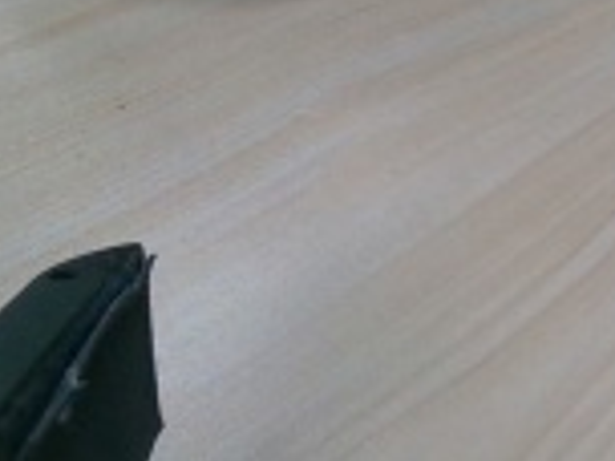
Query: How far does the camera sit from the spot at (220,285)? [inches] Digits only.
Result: 6.5
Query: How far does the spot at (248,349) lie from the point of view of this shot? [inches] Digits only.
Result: 6.3
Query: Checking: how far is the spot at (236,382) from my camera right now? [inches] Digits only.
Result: 6.1
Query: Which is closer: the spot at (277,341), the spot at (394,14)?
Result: spot at (277,341)
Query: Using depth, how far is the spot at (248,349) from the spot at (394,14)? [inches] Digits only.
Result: 4.0
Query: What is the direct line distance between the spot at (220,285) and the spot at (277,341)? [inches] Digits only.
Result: 0.6
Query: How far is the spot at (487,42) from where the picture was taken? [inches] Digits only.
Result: 8.7
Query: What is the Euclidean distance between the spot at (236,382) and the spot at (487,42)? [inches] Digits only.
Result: 4.6
